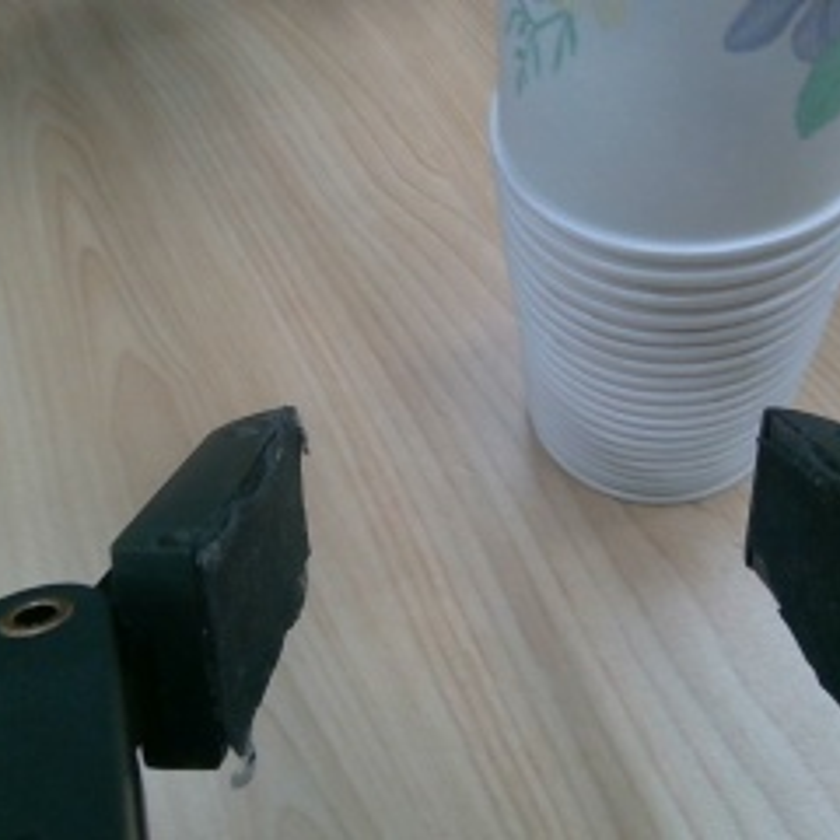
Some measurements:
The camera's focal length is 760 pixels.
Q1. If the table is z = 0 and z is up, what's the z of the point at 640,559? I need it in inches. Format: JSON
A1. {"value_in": 0.0}

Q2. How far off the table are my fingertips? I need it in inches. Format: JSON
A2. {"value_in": 3.7}

